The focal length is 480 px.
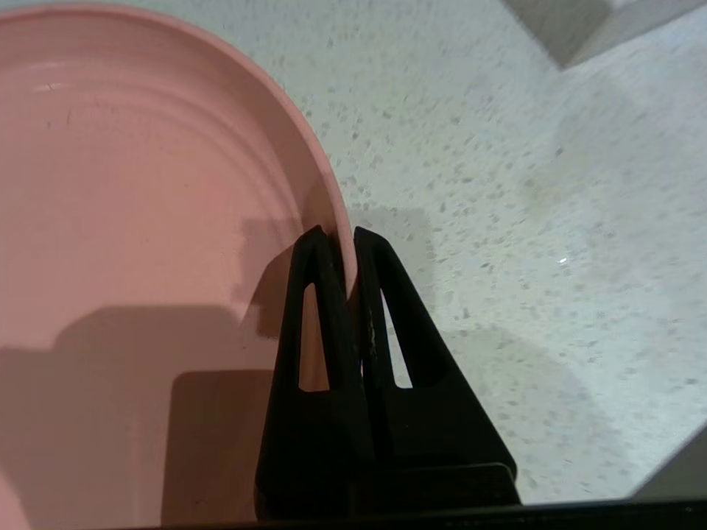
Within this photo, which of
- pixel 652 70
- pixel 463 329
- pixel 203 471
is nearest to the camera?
pixel 203 471

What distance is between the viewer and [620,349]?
0.207 metres

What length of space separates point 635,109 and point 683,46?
0.065 m

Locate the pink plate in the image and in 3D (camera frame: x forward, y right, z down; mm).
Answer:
(63, 243), at (159, -102, -8)

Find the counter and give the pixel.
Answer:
(542, 221)

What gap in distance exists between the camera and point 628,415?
19.7cm

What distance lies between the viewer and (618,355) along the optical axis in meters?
0.206

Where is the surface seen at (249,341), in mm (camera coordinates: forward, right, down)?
(154, -35, 25)

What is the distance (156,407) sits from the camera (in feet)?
0.483

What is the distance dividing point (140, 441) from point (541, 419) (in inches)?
5.72

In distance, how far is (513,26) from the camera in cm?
26.6

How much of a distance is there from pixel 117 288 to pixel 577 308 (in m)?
0.183

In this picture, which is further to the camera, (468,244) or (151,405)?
(468,244)

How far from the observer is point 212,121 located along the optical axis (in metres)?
0.164

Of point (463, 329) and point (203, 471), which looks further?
point (463, 329)

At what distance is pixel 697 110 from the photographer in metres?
0.271

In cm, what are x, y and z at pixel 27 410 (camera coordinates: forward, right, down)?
(14.2, -10.4, 4.6)

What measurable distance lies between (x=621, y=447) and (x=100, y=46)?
24.2cm

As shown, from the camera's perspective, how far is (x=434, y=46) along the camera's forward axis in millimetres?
249
